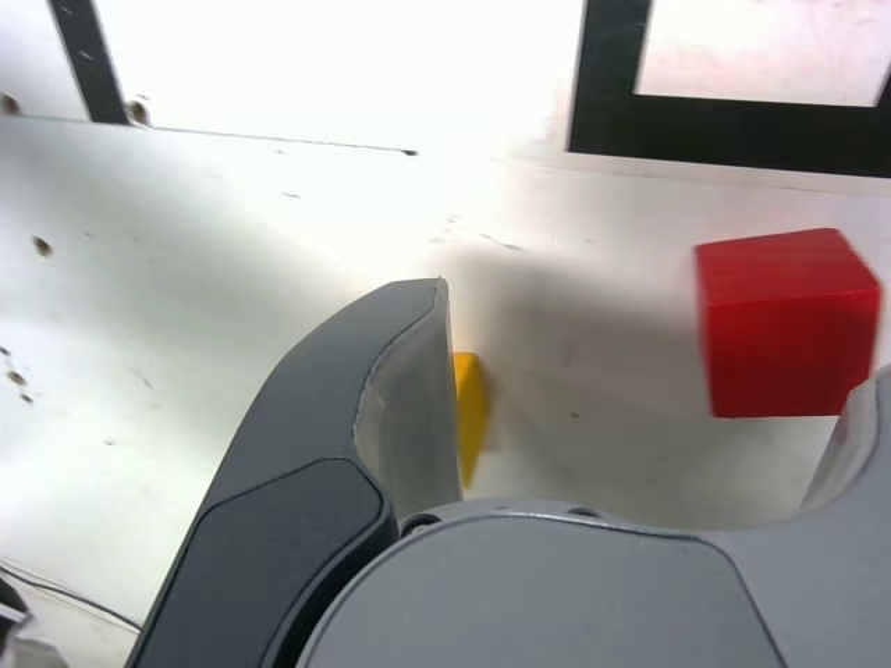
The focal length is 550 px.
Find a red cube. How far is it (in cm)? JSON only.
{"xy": [787, 323], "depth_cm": 14.2}
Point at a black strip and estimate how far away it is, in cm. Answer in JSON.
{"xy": [89, 63], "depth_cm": 20.3}
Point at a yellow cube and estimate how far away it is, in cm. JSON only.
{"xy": [471, 409], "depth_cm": 22.3}
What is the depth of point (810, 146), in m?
0.154
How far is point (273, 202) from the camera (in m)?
0.213
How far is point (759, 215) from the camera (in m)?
0.167
